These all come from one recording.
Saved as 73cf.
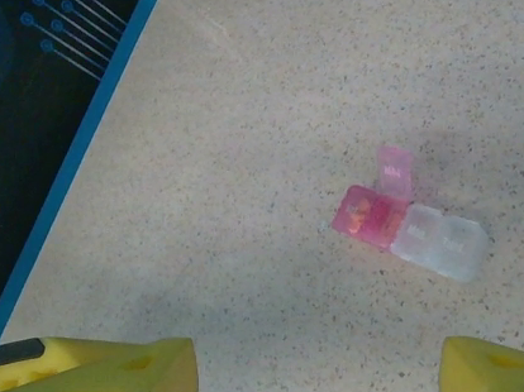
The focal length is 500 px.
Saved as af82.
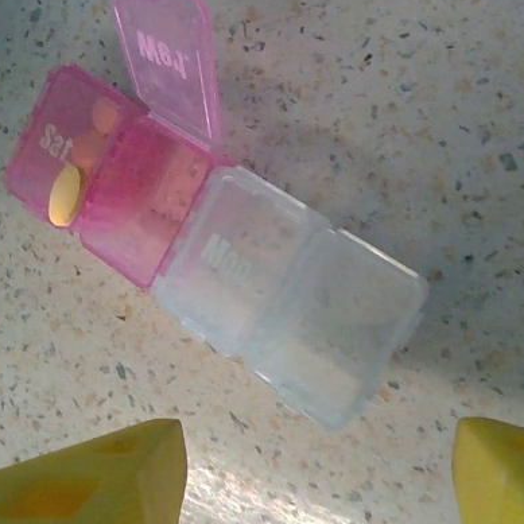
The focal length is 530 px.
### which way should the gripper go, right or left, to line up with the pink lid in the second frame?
left

